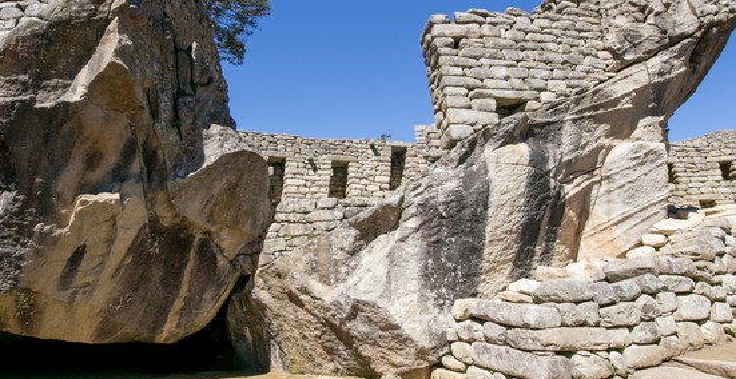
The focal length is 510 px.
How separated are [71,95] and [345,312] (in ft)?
12.9

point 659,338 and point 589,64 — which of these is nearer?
point 659,338

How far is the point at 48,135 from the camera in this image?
518cm

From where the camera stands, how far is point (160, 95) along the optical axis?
19.6 feet

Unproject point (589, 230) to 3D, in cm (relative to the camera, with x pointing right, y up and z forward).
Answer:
(282, -49, 693)

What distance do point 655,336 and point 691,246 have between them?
145 cm

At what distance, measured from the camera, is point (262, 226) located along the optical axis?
22.7 ft

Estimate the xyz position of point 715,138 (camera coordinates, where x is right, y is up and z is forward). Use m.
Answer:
(12.10, 1.92, 18.93)

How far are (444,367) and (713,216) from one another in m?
4.19

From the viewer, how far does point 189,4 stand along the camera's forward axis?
23.7 ft

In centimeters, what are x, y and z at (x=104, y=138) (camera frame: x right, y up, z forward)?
(-300, 59, 547)

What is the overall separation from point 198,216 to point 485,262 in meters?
3.56

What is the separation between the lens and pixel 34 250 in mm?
5211

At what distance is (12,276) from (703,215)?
8.57m

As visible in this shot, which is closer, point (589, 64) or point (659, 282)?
point (659, 282)

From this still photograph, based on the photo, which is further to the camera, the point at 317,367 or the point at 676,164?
the point at 676,164

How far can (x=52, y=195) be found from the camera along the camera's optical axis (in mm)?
5257

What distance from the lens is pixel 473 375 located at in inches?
214

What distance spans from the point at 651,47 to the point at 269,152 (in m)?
10.4

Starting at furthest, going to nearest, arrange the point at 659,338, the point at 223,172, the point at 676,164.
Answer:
1. the point at 676,164
2. the point at 223,172
3. the point at 659,338

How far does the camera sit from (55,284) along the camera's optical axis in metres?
5.43

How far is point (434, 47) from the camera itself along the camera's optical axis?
730 cm

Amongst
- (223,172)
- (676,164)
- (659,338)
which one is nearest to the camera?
(659,338)
